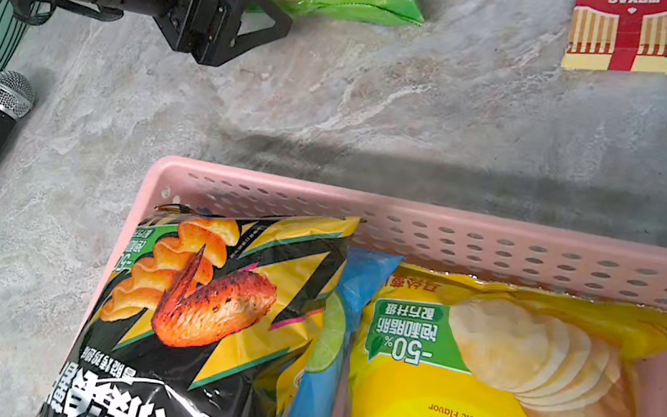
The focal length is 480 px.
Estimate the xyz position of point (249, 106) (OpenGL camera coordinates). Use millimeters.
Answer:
(-77, 86, -429)

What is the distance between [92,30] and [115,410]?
457 mm

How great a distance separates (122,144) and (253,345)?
1.008 feet

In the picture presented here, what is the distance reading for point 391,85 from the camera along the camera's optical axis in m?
0.406

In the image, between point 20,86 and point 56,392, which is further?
point 20,86

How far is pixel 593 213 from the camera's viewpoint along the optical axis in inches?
13.44

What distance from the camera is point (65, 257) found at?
41.5 centimetres

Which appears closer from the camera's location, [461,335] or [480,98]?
[461,335]

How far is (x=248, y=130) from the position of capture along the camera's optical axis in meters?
0.420

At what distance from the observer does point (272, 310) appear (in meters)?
0.231

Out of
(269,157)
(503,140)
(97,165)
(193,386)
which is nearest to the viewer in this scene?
(193,386)

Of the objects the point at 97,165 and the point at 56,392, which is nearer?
the point at 56,392

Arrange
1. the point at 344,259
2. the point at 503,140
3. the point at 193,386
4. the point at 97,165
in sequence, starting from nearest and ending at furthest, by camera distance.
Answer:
the point at 193,386 → the point at 344,259 → the point at 503,140 → the point at 97,165

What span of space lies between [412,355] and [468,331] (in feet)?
0.099

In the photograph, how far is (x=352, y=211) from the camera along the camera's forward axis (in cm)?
30.7

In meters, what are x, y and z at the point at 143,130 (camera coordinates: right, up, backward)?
(-0.187, 0.073, -0.448)

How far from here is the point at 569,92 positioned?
0.374 meters

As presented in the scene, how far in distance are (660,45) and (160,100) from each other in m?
0.385

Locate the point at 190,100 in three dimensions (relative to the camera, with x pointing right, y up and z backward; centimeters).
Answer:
(-13.9, 9.7, -44.8)

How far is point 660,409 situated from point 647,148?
0.476 feet

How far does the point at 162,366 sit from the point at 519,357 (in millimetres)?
172

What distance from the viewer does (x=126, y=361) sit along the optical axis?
0.735ft

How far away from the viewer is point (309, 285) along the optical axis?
0.242 meters
